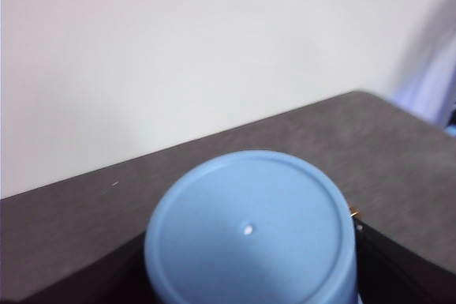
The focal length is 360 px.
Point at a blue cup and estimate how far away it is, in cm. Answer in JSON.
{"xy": [249, 251], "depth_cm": 9.3}
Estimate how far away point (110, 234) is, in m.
0.583
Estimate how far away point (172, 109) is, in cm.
72.4
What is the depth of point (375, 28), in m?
0.945
